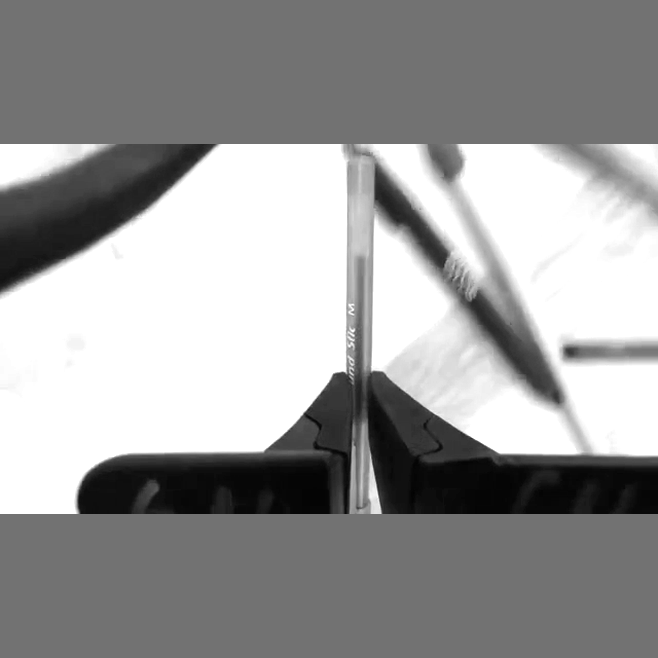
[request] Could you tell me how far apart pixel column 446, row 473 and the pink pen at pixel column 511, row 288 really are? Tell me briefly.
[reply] Looks like 12.0 centimeters.
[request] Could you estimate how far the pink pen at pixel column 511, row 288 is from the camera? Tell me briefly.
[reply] 14.2 centimeters or so.
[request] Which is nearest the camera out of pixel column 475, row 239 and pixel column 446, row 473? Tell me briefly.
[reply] Pixel column 446, row 473.
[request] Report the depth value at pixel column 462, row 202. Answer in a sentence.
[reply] Pixel column 462, row 202 sits about 14.0 centimeters away.
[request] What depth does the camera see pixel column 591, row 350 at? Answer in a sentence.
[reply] I'd estimate 14.8 centimeters.
